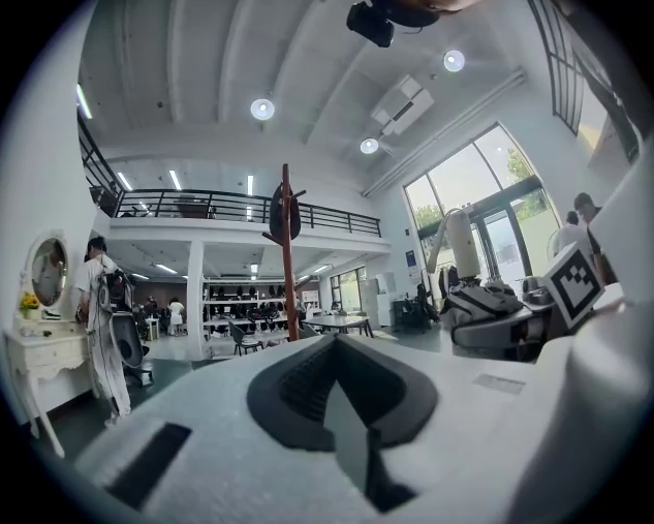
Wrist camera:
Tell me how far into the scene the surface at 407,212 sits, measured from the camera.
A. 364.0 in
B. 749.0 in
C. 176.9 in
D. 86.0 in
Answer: C
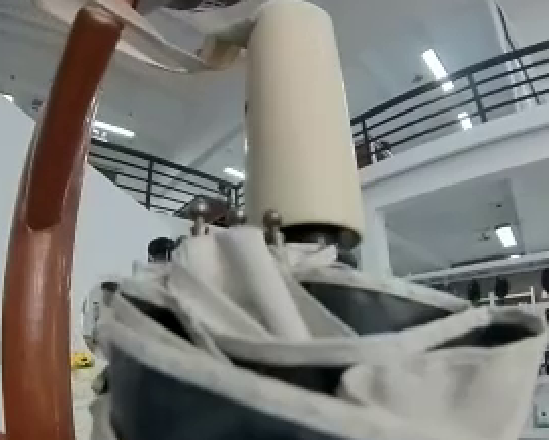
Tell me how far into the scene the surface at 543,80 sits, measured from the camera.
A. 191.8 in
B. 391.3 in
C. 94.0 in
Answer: C
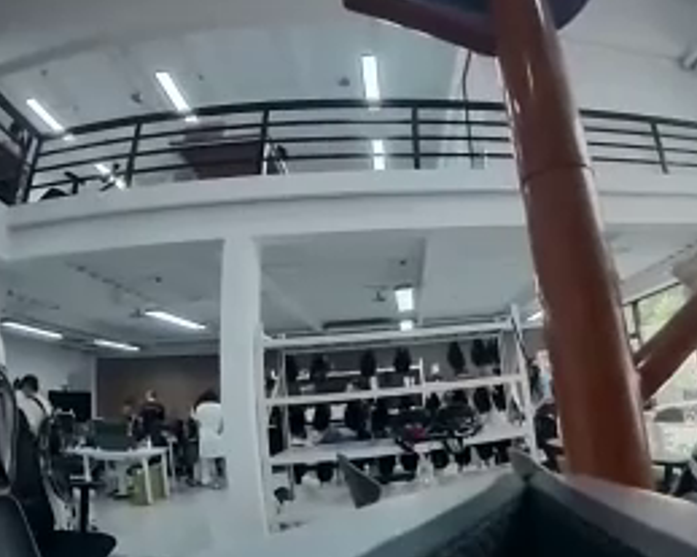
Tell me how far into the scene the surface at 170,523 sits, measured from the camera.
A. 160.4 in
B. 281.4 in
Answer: A
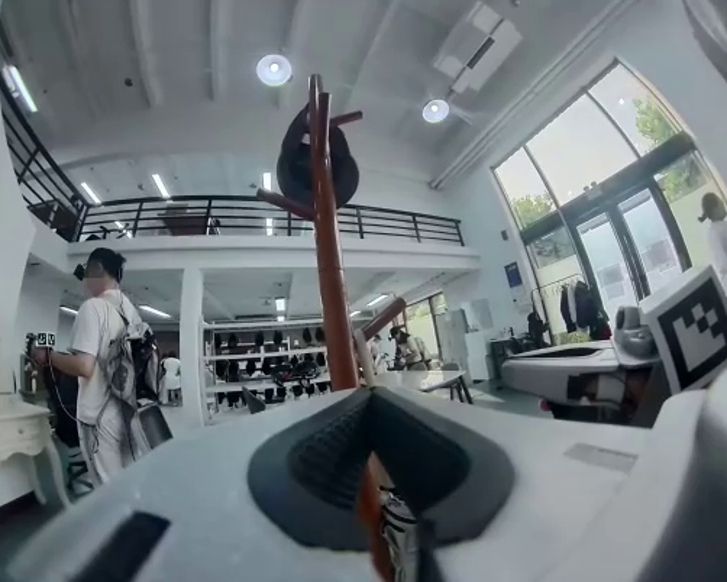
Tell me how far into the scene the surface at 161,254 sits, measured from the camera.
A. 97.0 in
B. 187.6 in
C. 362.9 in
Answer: A
